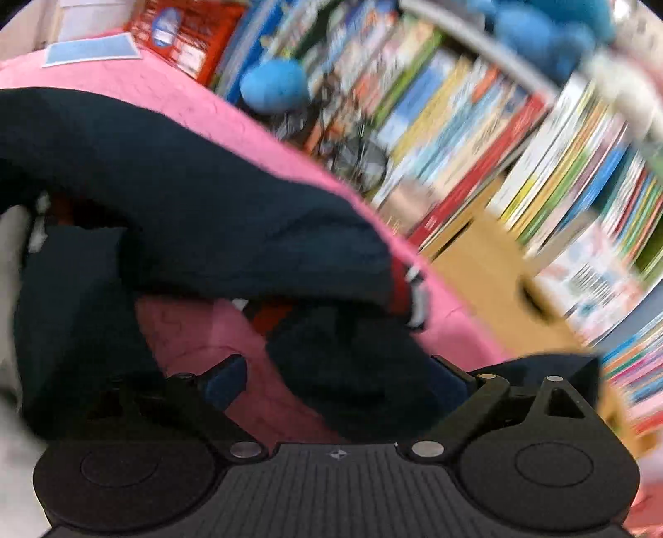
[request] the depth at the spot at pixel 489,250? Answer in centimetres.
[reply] 29.0
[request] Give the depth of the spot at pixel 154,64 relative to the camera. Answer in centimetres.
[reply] 31.0
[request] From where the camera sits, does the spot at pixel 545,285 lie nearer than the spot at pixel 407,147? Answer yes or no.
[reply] yes
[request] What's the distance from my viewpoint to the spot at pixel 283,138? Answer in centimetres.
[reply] 33.3
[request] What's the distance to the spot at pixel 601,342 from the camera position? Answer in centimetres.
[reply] 27.1
